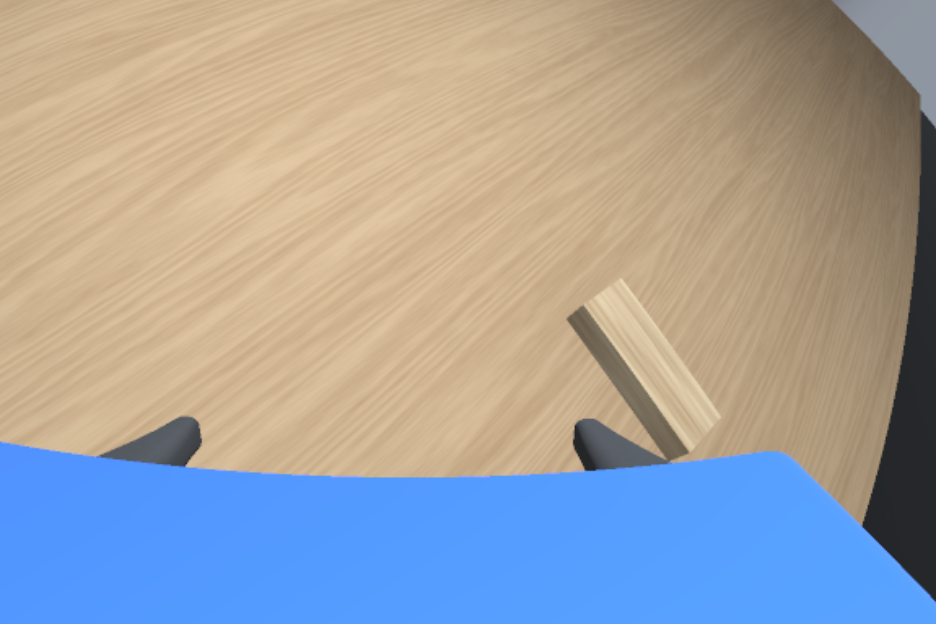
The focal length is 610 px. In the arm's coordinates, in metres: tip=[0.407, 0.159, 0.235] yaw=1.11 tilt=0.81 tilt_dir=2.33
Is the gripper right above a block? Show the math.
Block: at (645, 370)
Spot straight below the gripper: (294, 515)
Error right in the picture ≈ 0.184 m
Error up in the picture ≈ 0.081 m
Picture right, in the arm's axes = (cos(yaw), sin(yaw)) = (cos(1.11), sin(1.11)) = (0.445, 0.896)
Picture up, in the arm's axes = (-sin(yaw), cos(yaw)) = (-0.896, 0.445)
Move = error right × picture right + error up × picture up = 0.184 × (0.445, 0.896) + 0.081 × (-0.896, 0.445) = (0.009, 0.201) m
Target = tip + move = (0.407, 0.159) + (0.009, 0.201) = (0.416, 0.360) m
Length of the move = √(0.009² + 0.201²) = 0.201 m
Lined up (within 0.02 m)? 0.201 ≥ 0.02, so no
